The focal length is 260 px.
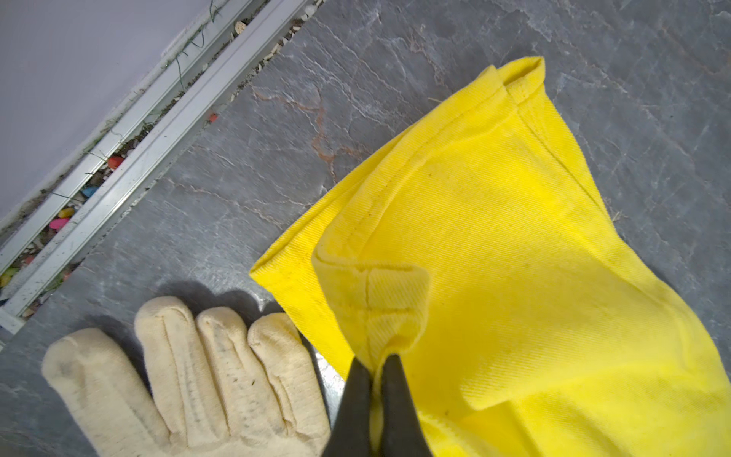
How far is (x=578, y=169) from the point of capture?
17.5 cm

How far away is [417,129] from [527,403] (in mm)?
192

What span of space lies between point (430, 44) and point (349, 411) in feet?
0.599

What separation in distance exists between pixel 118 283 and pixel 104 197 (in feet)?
0.182

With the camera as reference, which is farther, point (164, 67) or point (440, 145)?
point (164, 67)

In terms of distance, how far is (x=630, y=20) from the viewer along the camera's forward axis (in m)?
0.176

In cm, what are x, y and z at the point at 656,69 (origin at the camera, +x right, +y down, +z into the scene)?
(20.6, -10.4, 18.3)

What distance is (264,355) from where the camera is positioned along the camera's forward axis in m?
0.153

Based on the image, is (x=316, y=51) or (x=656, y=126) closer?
(x=316, y=51)

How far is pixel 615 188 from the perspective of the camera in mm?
189

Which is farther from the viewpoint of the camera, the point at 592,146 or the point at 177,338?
the point at 592,146

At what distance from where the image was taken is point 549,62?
0.172 m

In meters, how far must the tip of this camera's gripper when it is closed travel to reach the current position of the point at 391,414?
0.029

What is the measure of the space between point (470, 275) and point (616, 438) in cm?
16.8

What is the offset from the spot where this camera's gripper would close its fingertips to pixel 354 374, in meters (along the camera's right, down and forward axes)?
(-0.004, -0.006, -0.014)

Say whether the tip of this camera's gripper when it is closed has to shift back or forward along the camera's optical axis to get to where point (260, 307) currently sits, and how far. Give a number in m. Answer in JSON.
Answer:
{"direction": "forward", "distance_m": 0.068}

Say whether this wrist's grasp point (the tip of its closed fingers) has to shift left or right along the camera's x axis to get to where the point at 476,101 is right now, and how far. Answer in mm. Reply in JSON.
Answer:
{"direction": "right", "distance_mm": 64}

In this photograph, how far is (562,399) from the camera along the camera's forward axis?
18.3cm

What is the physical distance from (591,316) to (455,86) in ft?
0.561

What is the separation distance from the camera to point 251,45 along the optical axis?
16.2 cm

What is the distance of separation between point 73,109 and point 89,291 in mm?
112

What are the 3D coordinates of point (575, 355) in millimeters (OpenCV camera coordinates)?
(135, 80, 168)

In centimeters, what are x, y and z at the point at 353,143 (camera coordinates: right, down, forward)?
(-0.9, -4.8, 16.0)

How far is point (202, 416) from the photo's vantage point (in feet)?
0.495

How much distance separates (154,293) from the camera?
0.504ft
